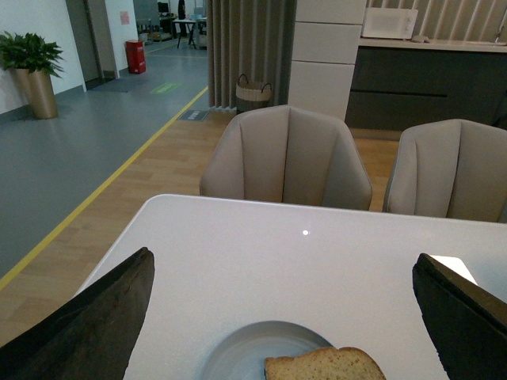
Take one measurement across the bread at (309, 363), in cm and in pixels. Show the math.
Actual span ≈ 14.0 cm
Edge pixels: (264, 363), (375, 363)
Apparent span = 375 - 264 = 111 px
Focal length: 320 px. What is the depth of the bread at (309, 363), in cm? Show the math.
Depth = focal length * actual span / apparent span = 320 * 14.0 / 111 = 40.4 cm
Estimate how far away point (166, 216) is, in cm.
76.5
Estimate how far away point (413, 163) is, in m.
0.858
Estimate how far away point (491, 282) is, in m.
0.590
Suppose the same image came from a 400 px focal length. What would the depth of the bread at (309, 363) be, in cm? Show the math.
Depth = focal length * actual span / apparent span = 400 * 14.0 / 111 = 50.5 cm
